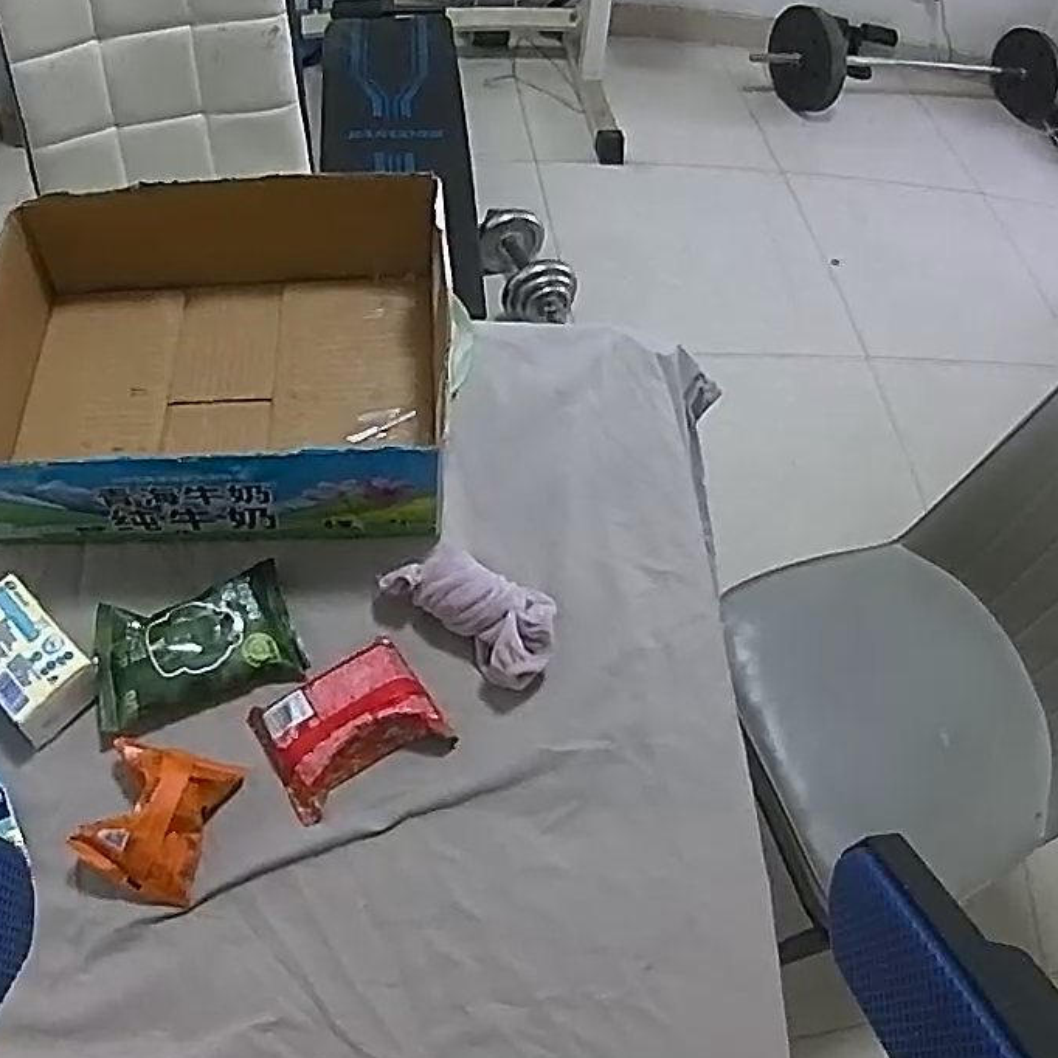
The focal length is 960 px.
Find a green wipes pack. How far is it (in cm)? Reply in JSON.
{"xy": [199, 663], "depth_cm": 59.0}
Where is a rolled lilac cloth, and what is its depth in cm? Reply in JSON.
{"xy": [478, 619], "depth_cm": 61.2}
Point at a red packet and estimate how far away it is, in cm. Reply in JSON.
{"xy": [354, 728], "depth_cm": 56.7}
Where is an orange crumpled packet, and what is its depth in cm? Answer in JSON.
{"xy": [155, 818], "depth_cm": 52.6}
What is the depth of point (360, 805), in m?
0.565
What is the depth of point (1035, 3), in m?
2.029
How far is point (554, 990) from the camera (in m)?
0.510
